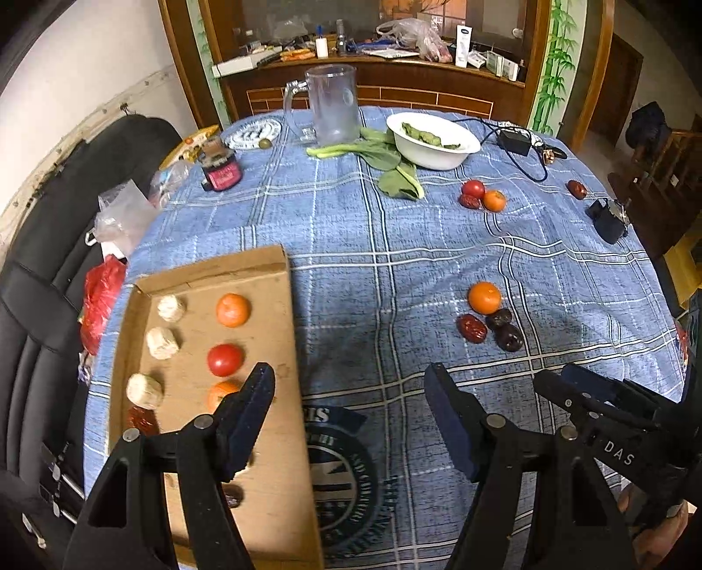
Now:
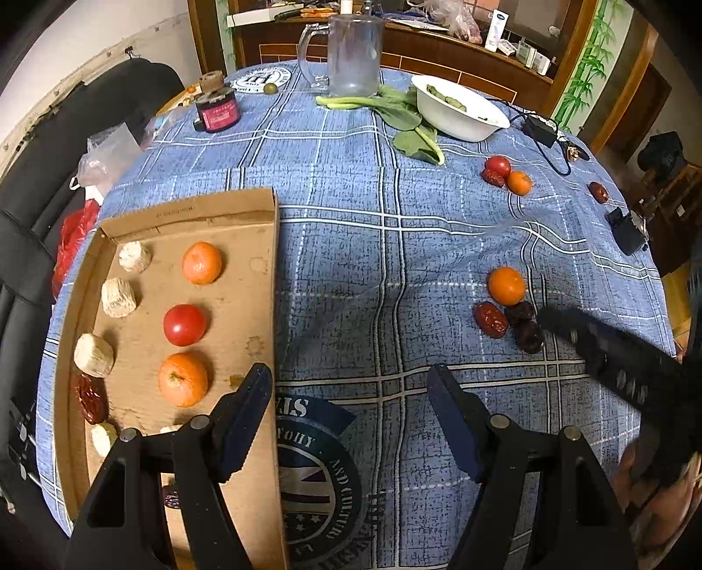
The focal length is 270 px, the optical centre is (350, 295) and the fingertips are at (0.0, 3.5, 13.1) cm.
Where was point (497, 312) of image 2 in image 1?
[476, 321]
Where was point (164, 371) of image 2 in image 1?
[211, 398]
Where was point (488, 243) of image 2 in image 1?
[464, 264]
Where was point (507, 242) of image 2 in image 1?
[483, 259]
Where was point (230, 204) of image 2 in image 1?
[248, 260]
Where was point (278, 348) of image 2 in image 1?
[301, 371]
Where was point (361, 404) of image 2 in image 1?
[370, 407]
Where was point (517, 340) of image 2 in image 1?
[499, 342]
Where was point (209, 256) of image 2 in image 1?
[238, 304]
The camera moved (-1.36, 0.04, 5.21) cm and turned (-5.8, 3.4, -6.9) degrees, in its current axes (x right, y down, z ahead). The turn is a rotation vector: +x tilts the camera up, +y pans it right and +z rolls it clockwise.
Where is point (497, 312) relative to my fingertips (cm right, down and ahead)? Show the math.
In image 1: (476, 321)
Lens distortion: too large to triangulate
Depth by eye ≈ 18.8 cm
Right of the camera ≈ 11.5 cm
Down from the camera ≈ 1.3 cm
From the fingertips = (right, down, depth) − fingertips = (11.5, 1.3, 18.8) − (0.0, 3.5, 13.1) = (11.5, -2.2, 5.7) cm
Between the fingers? no
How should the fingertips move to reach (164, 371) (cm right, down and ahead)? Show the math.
In image 1: (211, 398)
Lens distortion: too large to triangulate
Depth by eye ≈ 13.7 cm
Right of the camera ≈ -11.8 cm
Down from the camera ≈ 4.9 cm
From the fingertips = (right, down, depth) − fingertips = (-11.8, 4.9, 13.7) − (0.0, 3.5, 13.1) = (-11.8, 1.4, 0.6) cm
Between the fingers? no
